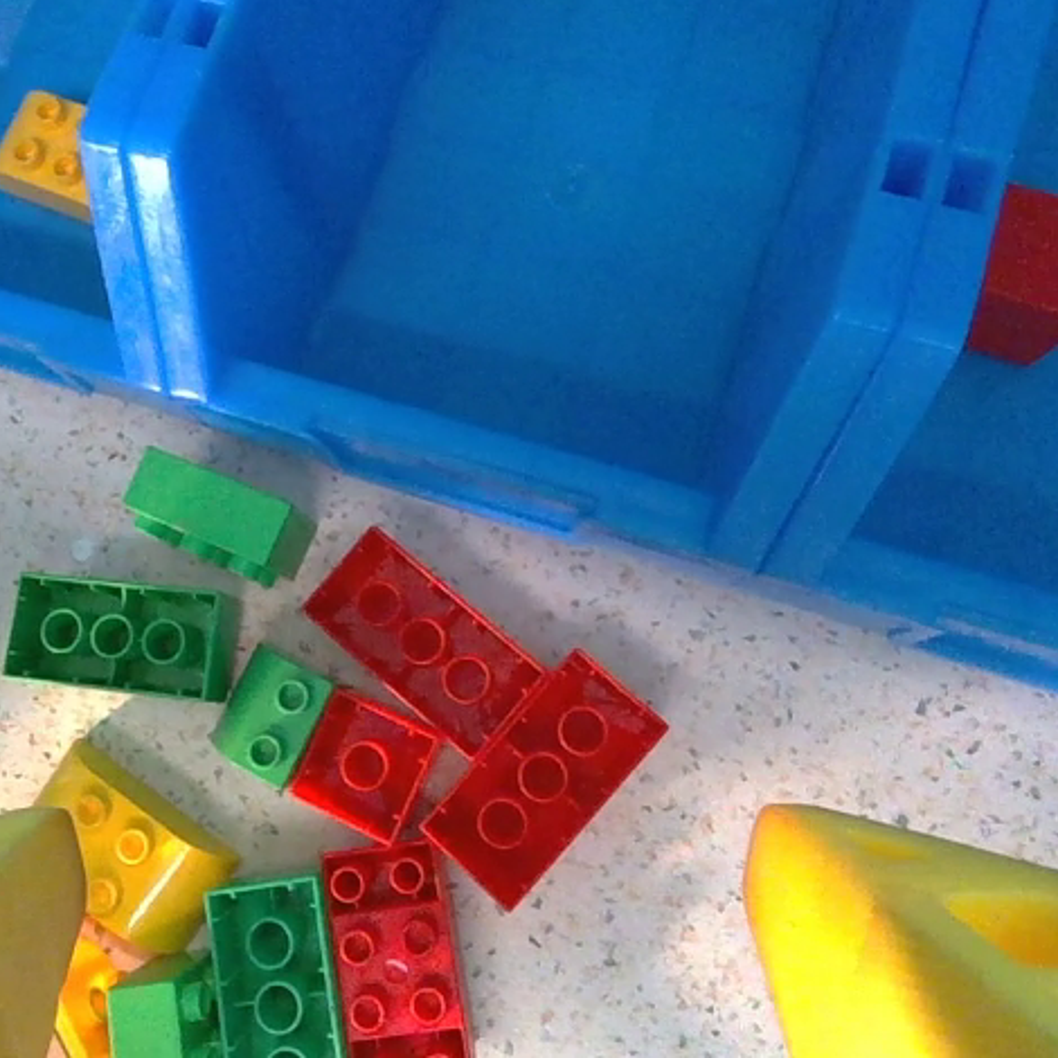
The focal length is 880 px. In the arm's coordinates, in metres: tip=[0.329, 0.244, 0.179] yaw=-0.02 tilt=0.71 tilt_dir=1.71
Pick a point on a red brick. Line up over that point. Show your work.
Red brick: pixel (1054, 271)
Going straight down, the gripper lands at: (483, 786)
Error right in the picture: about 0.150 m
Error up in the picture: about 0.127 m
Picture right, in the arm's axes = (cos(yaw), sin(yaw)) = (cos(-0.02), sin(-0.02)) = (1.000, -0.020)
Picture up, in the arm's axes = (-sin(yaw), cos(yaw)) = (0.020, 1.000)
Move = error right * picture right + error up * picture up = 0.150 * (1.000, -0.020) + 0.127 * (0.020, 1.000) = (0.153, 0.124) m
Target = tip + move = (0.329, 0.244) + (0.153, 0.124) = (0.482, 0.368) m
Distance to move = sqrt(0.153^2 + 0.124^2) = 0.197 m
Lined up to begin with (within 0.02 m)? 0.197 >= 0.02, so no
